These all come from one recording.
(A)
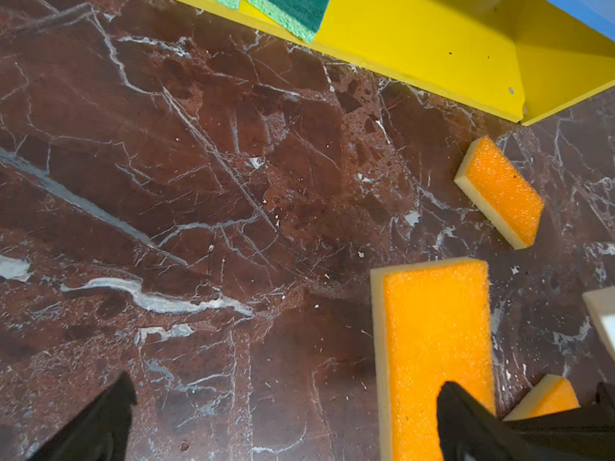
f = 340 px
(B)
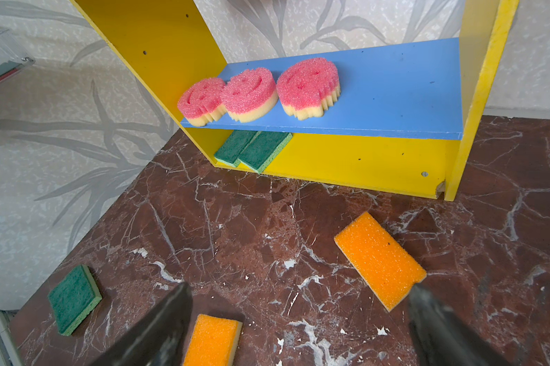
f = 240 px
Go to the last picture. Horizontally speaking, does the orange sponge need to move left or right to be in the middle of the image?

Left

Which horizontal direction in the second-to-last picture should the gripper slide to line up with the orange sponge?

Right

